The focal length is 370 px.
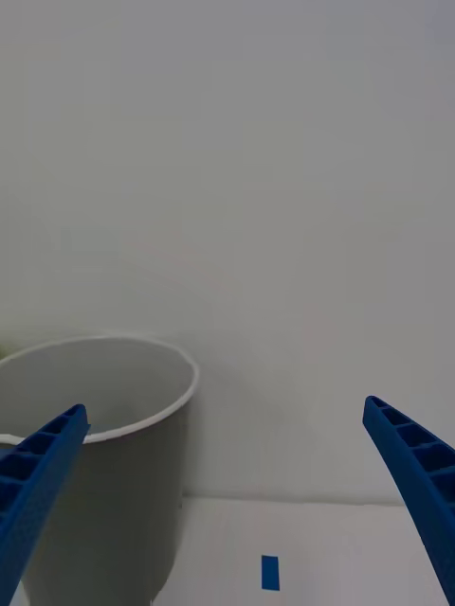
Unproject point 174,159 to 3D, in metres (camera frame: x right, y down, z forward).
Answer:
(-0.051, -0.154, 0.391)

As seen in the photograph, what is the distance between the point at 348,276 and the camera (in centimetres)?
42.0

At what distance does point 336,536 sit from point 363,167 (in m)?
0.435

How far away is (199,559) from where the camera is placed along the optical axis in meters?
0.420

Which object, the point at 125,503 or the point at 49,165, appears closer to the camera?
the point at 125,503

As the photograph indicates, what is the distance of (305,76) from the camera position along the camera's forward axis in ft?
1.192

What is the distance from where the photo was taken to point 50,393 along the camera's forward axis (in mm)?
416

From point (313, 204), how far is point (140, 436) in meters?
0.287

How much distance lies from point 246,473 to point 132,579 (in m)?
0.198

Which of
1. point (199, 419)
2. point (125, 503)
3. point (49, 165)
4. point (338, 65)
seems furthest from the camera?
point (199, 419)

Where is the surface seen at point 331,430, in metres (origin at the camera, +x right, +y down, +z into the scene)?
(0.139, 0.161, 0.479)

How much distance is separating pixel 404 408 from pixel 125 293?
37.2 centimetres

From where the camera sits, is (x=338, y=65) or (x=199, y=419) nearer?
(x=338, y=65)

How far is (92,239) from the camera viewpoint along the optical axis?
1.370 feet

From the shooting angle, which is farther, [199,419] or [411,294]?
[199,419]

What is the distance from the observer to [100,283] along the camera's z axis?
0.432 metres

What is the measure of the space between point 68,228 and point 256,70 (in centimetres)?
25.7

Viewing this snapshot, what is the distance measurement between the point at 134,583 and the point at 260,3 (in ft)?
1.848

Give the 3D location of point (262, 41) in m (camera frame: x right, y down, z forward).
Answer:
(0.037, -0.256, 0.356)

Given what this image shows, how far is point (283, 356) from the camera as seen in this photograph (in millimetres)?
451

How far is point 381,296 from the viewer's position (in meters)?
0.426

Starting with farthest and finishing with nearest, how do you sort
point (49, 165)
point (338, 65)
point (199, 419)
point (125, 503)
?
point (199, 419), point (49, 165), point (338, 65), point (125, 503)

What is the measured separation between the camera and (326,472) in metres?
0.498
